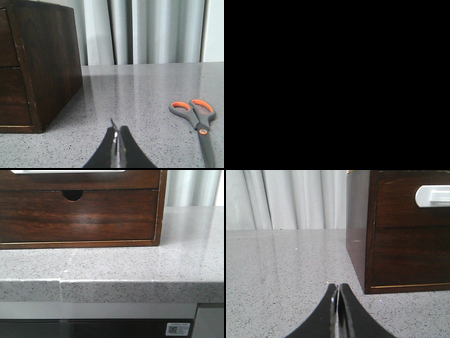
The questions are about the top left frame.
**Question:** Should the hand be moved left or right to match up with the scissors near [201, 130]?
**Answer:** The answer is right.

**Question:** In this picture, how far from the camera is the scissors near [201, 130] (millimetres)? Roughly is fine.
**Answer:** Around 284 millimetres.

